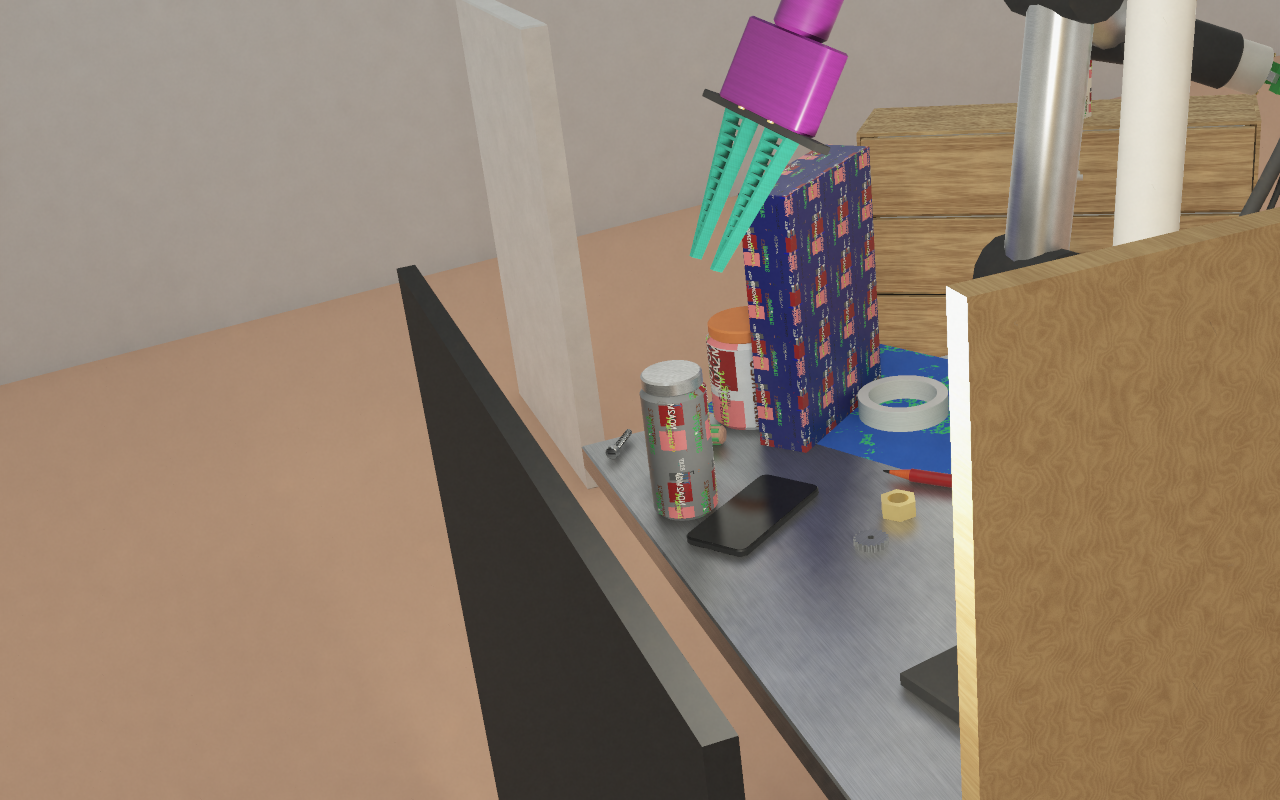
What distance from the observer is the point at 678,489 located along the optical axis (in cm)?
144.3

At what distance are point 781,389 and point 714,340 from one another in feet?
0.35

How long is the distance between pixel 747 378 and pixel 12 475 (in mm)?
2772

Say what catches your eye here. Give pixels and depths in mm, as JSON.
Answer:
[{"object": "box", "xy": [813, 296], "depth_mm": 1532}, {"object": "nut", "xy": [898, 505], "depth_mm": 1407}]

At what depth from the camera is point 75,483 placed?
3.66 meters

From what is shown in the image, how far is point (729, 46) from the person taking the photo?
5119 mm

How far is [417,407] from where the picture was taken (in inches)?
151.76

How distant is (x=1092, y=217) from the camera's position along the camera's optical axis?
8.792 feet

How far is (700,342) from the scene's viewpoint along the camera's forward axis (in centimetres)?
404.6

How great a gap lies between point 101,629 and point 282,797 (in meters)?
0.79

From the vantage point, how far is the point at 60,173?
4.27m

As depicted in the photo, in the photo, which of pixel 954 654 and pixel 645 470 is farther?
pixel 645 470

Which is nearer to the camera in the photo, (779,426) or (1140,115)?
(1140,115)

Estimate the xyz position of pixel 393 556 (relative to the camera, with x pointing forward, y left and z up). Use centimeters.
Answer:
(312.2, 53.0, -33.7)

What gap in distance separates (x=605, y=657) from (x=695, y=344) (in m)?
3.14

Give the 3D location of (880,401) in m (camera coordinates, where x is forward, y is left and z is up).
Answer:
(1.664, -0.276, -0.002)

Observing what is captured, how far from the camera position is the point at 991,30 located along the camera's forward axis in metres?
5.60

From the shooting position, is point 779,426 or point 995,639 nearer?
point 995,639
